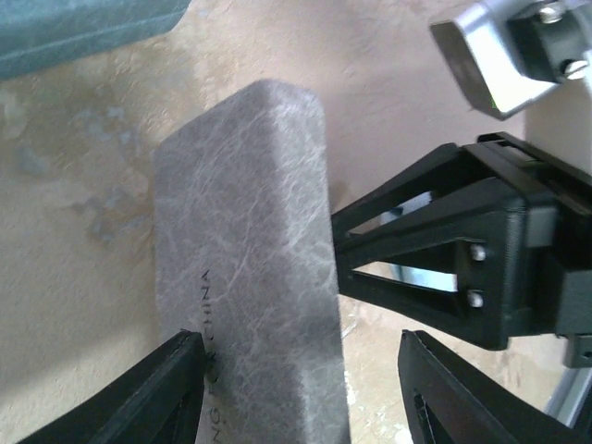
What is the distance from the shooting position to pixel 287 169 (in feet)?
0.258

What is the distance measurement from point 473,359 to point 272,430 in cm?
23.0

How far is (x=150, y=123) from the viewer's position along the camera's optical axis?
146mm

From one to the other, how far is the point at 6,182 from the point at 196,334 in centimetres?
8.4

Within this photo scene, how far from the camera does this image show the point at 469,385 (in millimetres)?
63

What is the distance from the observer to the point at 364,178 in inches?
8.48

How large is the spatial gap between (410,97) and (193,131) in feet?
0.643

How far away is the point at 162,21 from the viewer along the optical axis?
14.0 centimetres

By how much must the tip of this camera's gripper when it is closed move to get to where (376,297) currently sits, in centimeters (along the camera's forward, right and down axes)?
(5.9, 3.3, -0.2)

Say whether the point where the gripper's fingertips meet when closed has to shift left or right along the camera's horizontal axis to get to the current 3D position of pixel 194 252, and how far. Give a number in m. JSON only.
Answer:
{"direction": "left", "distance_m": 0.030}

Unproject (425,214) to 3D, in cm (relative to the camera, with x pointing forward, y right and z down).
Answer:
(13.5, 4.8, -0.3)

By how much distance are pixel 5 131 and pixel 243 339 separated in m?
0.106

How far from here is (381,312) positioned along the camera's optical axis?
210 millimetres

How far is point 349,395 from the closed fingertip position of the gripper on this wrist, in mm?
112

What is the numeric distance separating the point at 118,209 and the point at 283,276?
87 mm

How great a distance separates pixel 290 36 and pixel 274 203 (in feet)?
0.499

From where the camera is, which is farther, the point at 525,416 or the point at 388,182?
the point at 388,182

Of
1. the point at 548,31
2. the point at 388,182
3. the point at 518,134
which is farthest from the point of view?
the point at 518,134

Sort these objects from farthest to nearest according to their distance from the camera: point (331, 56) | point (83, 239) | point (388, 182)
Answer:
point (331, 56) > point (388, 182) > point (83, 239)

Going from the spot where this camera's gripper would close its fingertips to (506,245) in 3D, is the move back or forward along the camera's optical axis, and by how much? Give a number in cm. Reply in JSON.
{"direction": "forward", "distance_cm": 2.7}

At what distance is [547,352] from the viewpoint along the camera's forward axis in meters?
0.330

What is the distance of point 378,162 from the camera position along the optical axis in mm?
225

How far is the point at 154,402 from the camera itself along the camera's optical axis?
0.068 metres

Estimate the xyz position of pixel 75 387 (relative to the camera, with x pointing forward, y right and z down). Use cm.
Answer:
(12.0, -7.5, 5.5)

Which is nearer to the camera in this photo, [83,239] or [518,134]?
[83,239]

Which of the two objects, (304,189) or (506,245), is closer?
(304,189)

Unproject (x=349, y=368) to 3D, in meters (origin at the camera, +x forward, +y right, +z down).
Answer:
(0.191, 0.027, 0.077)
